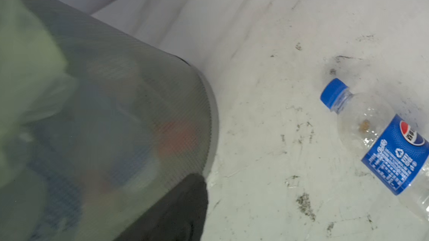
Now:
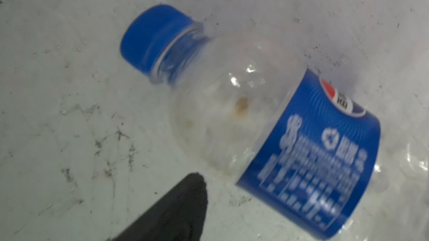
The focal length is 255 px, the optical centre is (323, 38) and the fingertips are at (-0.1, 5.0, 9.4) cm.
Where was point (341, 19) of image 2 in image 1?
[424, 85]
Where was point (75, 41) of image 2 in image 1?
[297, 76]
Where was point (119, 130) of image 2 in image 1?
[308, 121]
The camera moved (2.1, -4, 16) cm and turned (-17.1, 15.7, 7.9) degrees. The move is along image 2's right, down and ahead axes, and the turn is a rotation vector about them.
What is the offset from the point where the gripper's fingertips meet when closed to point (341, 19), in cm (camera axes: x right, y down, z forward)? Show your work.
In image 1: (424, 85)
Lens distortion: small, but non-square pixels can throw off triangulation
Depth by eye: about 15.6 cm
Right of the camera = (x - centre x) * depth / focal length = (341 - 323) * 15.6 / 255 = 1.1 cm
Down from the camera = (y - centre y) * depth / focal length = (19 - 38) * 15.6 / 255 = -1.2 cm
Offset = (right, down, depth) - fingertips = (1.1, -1.2, 15.6) - (-0.1, 5.0, 9.4) = (1.2, -6.2, 6.2) cm
If I closed now, would that point be between the fingertips? no
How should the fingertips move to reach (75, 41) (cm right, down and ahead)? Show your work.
In image 1: (297, 76)
Lens distortion: small
Corrected for the turn = (297, 76) rotated by (17.1, -15.7, -7.9) degrees = (223, 8)
Shift in x = 223 - 75 = 148 px
Pixels from centre = 223 - 323 = -100 px
Depth = (focal length * move right - pixels from centre * move ahead) / shift = (255 * 2.1 - (-100) * 16) / 148 = (535.5 - (-1600)) / 148 = 2135.5 / 148 = 14.4 cm
Right of the camera = (x - centre x) * depth / focal length = (75 - 323) * 14.4 / 255 = -14.0 cm
Down from the camera = (y - centre y) * depth / focal length = (41 - 38) * 14.4 / 255 = 0.2 cm
Offset = (right, down, depth) - fingertips = (-14.0, 0.2, 14.4) - (-0.1, 5.0, 9.4) = (-13.9, -4.8, 5.0) cm
If I closed now, would that point be between the fingertips? no
